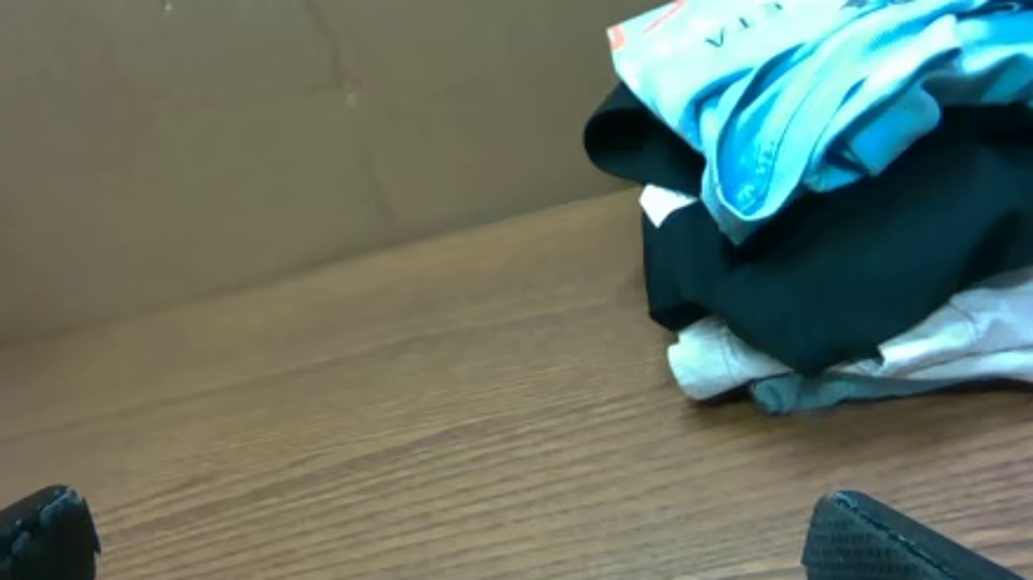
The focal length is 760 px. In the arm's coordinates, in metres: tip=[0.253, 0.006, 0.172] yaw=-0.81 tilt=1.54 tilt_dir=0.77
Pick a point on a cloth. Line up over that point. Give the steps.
Cloth: pixel (949, 5)
Spot straight below the gripper: below the picture
Error right in the picture ≈ 0.196 m
Error up in the picture ≈ 0.240 m
Picture right, in the arm's axes = (cos(yaw), sin(yaw)) = (cos(-0.81), sin(-0.81)) = (0.689, -0.724)
Picture up, in the arm's axes = (-sin(yaw), cos(yaw)) = (0.724, 0.689)
Move = error right * picture right + error up * picture up = 0.196 * (0.689, -0.724) + 0.240 * (0.724, 0.689) = (0.309, 0.023) m
New position = tip + move = (0.253, 0.006) + (0.309, 0.023) = (0.562, 0.029) m
Distance to move = sqrt(0.309^2 + 0.023^2) = 0.310 m
Already lined up (within 0.02 m)? 0.310 >= 0.02, so no
